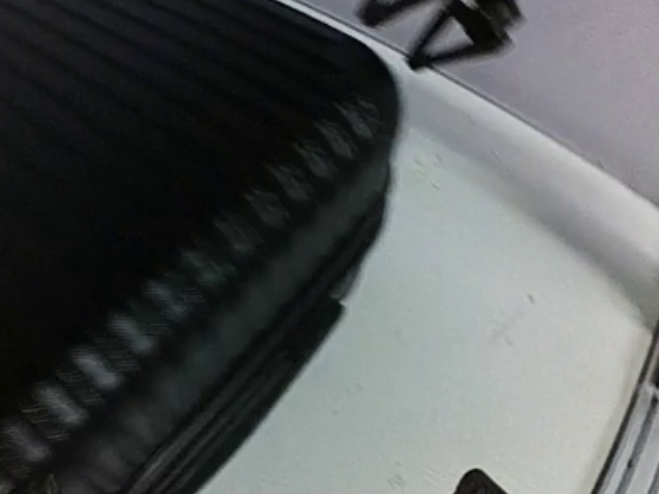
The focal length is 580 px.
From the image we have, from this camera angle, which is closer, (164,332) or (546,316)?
(164,332)

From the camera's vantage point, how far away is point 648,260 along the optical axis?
564 millimetres

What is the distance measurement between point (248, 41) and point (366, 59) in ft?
0.23

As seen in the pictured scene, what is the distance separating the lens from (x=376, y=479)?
0.40 m

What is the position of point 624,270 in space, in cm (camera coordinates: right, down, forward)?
(30.9, 2.8, 55.1)

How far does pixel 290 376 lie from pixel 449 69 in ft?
1.58

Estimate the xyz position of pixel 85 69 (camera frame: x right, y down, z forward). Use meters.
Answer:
(-0.139, -0.101, 0.298)

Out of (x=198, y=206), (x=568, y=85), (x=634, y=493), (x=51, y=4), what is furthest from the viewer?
(x=568, y=85)

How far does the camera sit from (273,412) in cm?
41.8

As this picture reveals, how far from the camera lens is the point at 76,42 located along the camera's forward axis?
1.023 feet

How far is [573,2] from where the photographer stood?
1.836 ft

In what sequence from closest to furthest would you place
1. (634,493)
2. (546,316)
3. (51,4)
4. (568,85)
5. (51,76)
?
(51,76) → (51,4) → (634,493) → (546,316) → (568,85)

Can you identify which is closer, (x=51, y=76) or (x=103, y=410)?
(x=103, y=410)

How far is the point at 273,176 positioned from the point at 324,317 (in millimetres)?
147

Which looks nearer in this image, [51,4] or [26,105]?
[26,105]

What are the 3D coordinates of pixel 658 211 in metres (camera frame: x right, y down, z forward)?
(0.394, -0.036, 0.615)

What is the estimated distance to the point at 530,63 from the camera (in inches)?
25.17

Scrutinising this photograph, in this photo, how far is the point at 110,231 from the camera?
0.24 meters

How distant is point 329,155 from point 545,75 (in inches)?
17.83

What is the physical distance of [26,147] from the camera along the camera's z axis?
260 mm

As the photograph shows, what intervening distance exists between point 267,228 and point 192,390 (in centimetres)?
8.5

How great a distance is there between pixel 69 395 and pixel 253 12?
0.26m

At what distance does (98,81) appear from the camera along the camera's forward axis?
0.961 feet
